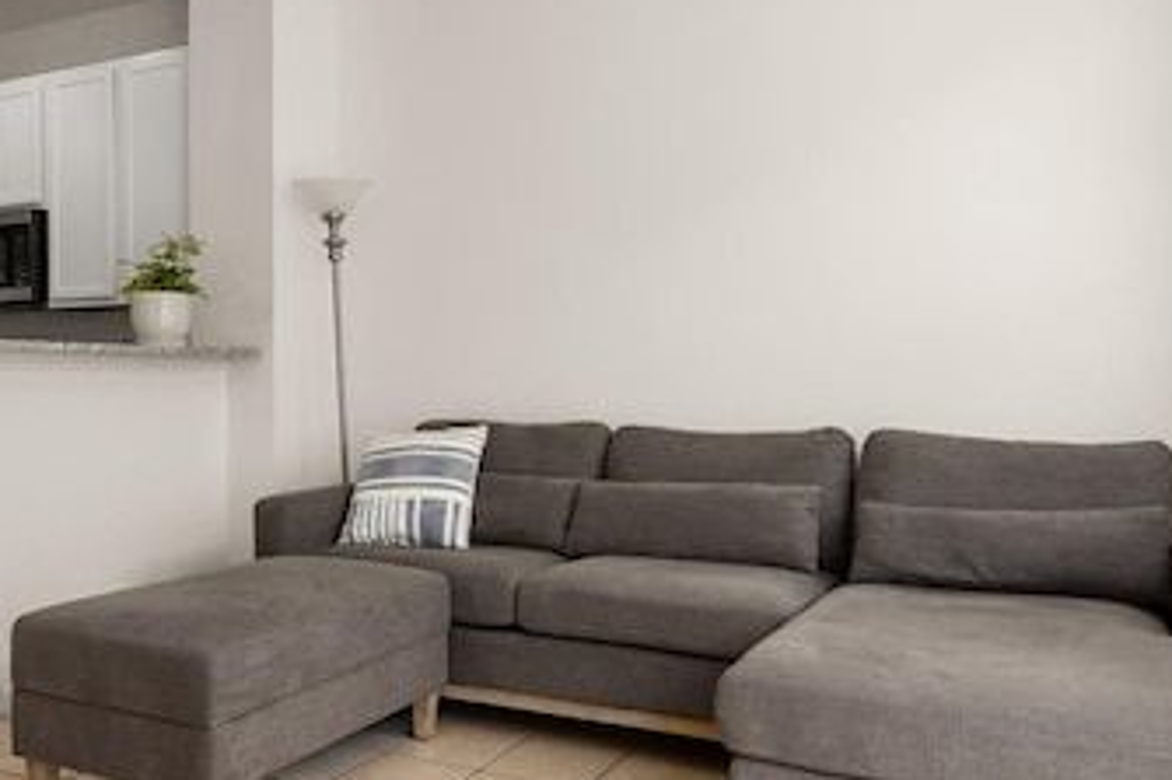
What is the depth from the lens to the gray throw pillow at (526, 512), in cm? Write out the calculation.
Opposite edges: (472, 511), (572, 511)
True size across the line of sight ≈ 33.0 cm
Size in the image = 572 − 472 = 100 px
Focal length ≈ 1070 px
Depth = focal length × true size ÷ size in the image = 1070 × 33.0 ÷ 100 = 353.1 cm
